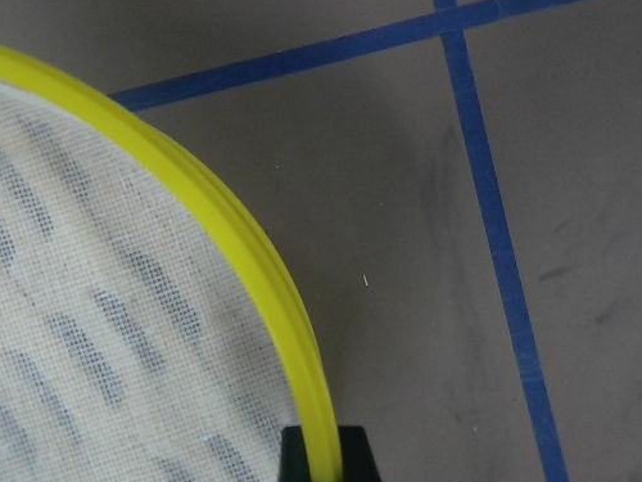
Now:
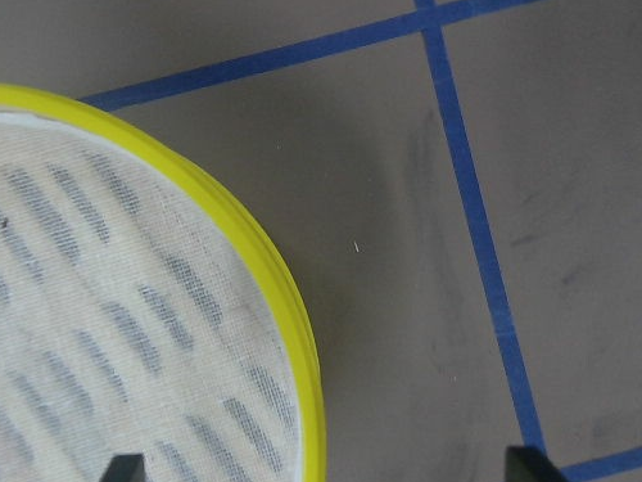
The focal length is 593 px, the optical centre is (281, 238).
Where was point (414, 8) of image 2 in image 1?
[433, 9]
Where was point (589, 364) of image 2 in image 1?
[625, 412]
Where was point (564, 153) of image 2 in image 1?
[600, 175]
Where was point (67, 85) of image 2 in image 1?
hidden
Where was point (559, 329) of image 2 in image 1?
[591, 374]
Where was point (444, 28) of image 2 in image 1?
[467, 32]
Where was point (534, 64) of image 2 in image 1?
[568, 75]
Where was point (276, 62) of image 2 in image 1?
[276, 68]
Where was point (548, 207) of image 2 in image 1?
[582, 236]
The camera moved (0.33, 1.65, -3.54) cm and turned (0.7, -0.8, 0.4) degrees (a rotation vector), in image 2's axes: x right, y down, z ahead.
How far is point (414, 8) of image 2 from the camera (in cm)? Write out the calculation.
Same point in image 1: (433, 9)
Lens distortion: small
Corrected for the turn = (433, 9) rotated by (-0.7, 0.8, -0.4) degrees = (440, 15)
Disparity in x = 440 - 414 = 26 px
Pixels from centre = 440 - 281 = 159 px
Depth = (focal length * move right - pixels from centre * move ahead) / disparity = (593 * 0.33 - 159 * (-3.54)) / 26 = (195.69 - (-562.86)) / 26 = 758.55 / 26 = 29.2 cm
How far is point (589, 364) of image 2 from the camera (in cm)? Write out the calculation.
Same point in image 1: (625, 412)
Lens distortion: small
Corrected for the turn = (625, 412) rotated by (-0.7, 0.8, -0.4) degrees = (639, 419)
Disparity in y = 419 - 364 = 55 px
Pixels from centre = 419 - 238 = 181 px
Depth = (focal length * move down - pixels from centre * move ahead) / disparity = (593 * 1.65 - 181 * (-3.54)) / 55 = (978.45 - (-640.74)) / 55 = 1619.19 / 55 = 29.4 cm
